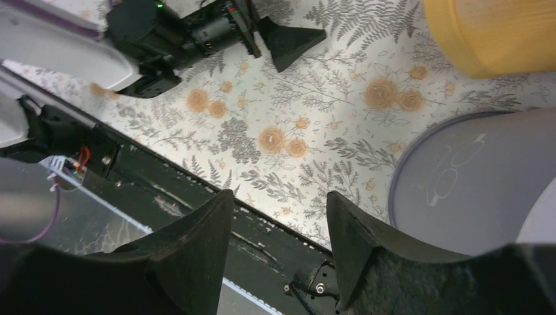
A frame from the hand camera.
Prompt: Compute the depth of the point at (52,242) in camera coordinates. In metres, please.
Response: 0.568 metres

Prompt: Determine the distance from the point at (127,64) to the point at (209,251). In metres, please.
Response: 0.315 metres

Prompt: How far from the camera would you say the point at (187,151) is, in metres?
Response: 0.483 metres

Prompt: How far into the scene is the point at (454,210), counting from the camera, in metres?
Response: 0.200 metres

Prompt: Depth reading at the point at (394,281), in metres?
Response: 0.060 metres

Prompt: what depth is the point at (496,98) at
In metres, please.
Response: 0.362 metres

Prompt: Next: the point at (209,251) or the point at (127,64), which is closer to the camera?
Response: The point at (209,251)

